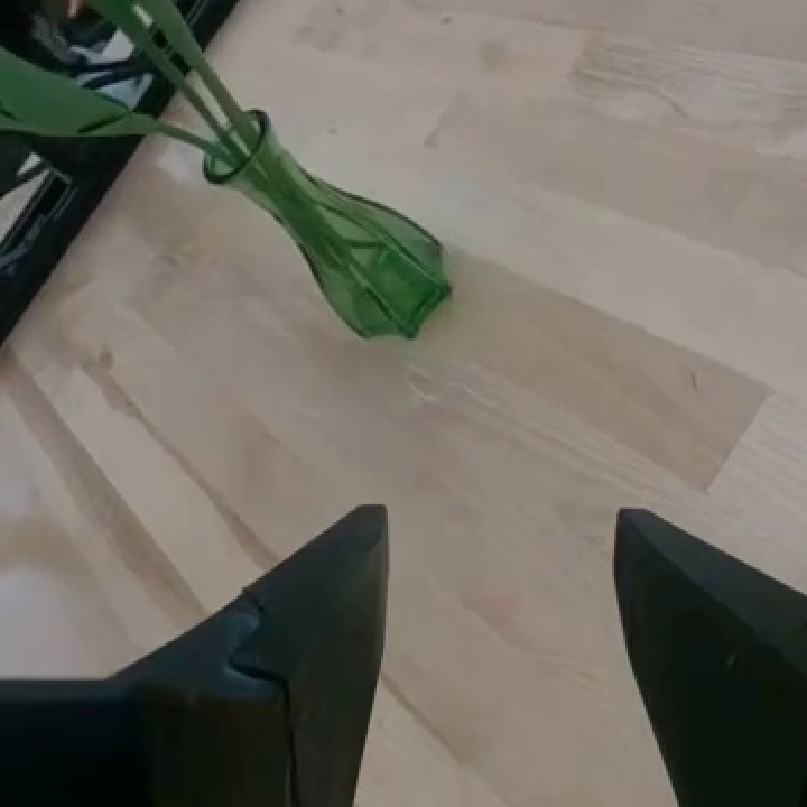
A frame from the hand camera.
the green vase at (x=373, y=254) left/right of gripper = left
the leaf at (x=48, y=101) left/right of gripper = left
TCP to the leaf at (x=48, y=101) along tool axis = 14 cm
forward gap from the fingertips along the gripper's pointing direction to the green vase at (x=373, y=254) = 25 cm
